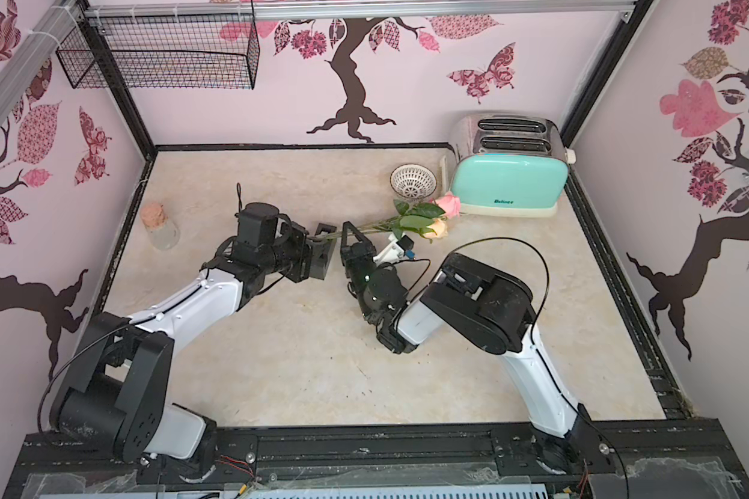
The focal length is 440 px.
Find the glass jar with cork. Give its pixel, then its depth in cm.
(164, 232), 98.4 cm
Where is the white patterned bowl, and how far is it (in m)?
(412, 180), 1.128 m
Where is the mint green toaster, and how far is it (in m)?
(496, 176), 1.016 m
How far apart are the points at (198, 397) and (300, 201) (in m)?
0.494
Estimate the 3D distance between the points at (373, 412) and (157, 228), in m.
0.595
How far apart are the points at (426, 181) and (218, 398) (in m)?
0.678
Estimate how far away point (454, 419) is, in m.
0.795
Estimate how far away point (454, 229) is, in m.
1.062
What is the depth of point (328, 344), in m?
0.884
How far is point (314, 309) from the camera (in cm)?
92.2
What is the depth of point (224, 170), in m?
1.199
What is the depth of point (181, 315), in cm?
51.4
